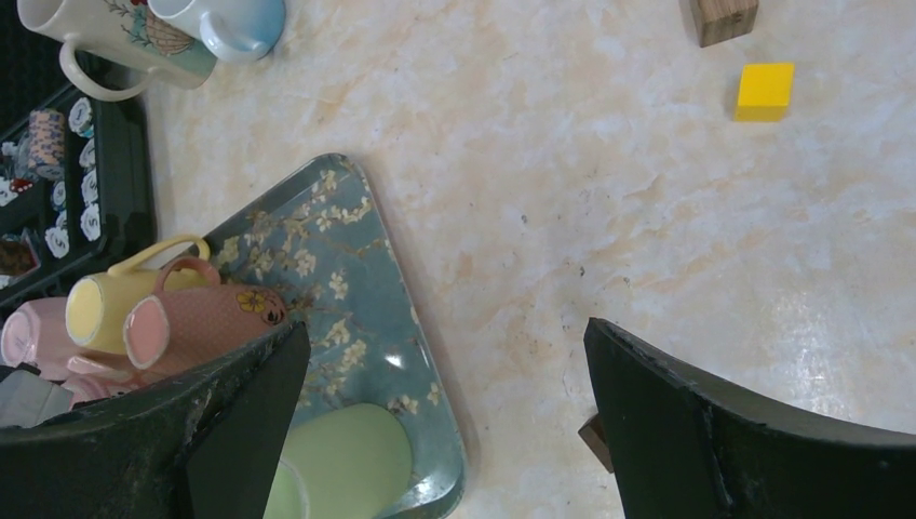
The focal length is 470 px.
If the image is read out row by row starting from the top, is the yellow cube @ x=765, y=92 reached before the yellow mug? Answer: yes
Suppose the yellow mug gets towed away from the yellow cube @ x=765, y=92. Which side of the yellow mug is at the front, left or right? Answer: left
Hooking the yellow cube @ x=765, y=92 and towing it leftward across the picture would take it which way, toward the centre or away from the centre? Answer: toward the centre
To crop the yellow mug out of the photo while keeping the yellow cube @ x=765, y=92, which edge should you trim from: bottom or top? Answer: bottom
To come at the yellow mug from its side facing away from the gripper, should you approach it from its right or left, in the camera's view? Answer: left
